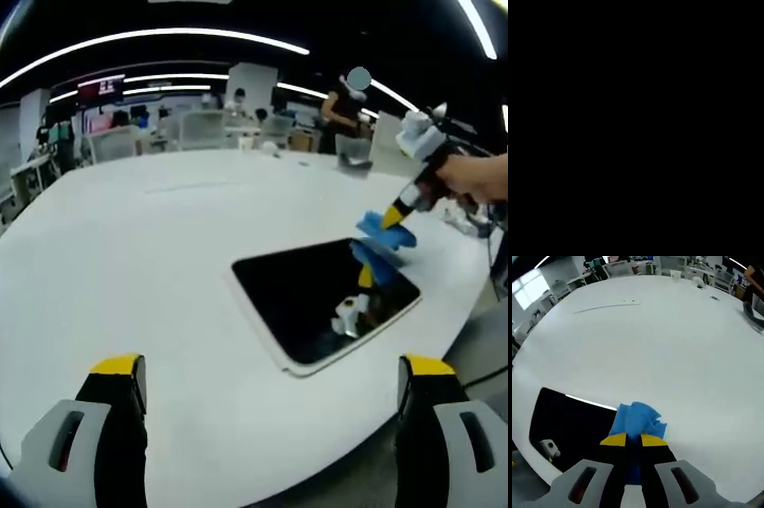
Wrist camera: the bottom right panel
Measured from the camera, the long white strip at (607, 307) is 326 mm away.
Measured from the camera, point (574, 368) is 219 mm away.
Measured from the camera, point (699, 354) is 205 mm away.
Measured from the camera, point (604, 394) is 186 mm away.
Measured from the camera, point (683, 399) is 171 mm away.
